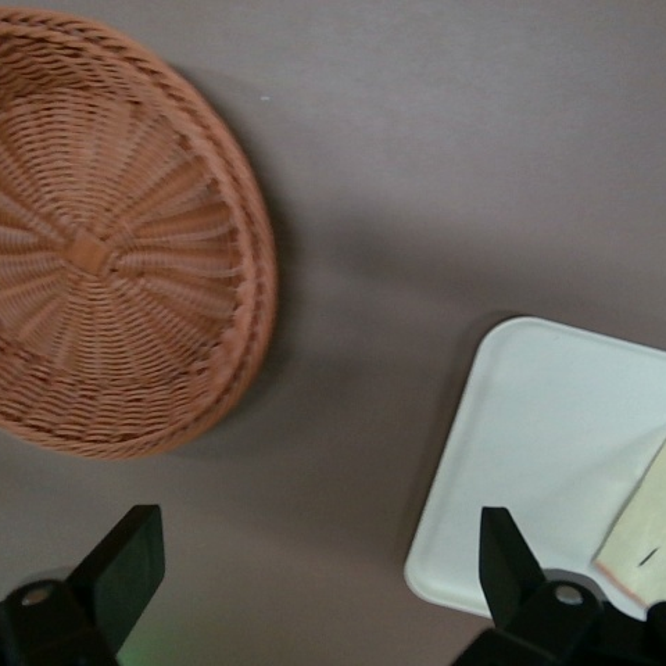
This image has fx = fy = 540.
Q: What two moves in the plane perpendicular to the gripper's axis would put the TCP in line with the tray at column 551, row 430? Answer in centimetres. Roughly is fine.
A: 15 cm to the right / 6 cm down
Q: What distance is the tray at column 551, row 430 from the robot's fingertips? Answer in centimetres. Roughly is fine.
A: 29 cm
